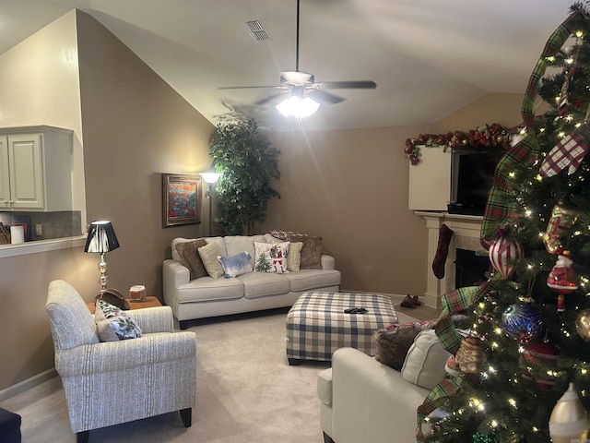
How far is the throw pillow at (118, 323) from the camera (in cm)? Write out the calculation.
Opposite edges: (96, 327), (139, 327)
Real size ≈ 27.1 cm
Size in the image = 139 - 96 = 43 px
Focal length ≈ 400 px
Depth = focal length × real size / size in the image = 400 × 27.1 / 43 = 252.1 cm
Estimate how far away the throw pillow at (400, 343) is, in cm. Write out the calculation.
Opposite edges: (434, 320), (396, 370)
Real size ≈ 32.4 cm
Size in the image = √((434 - 396)² + (370 - 320)²) = 63 px
Depth = focal length × real size / size in the image = 400 × 32.4 / 63 = 205.7 cm
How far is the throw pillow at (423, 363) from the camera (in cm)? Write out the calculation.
Opposite edges: (433, 330), (411, 383)
Real size ≈ 26.0 cm
Size in the image = √((433 - 411)² + (383 - 330)²) = 57 px
Depth = focal length × real size / size in the image = 400 × 26.0 / 57 = 182.5 cm
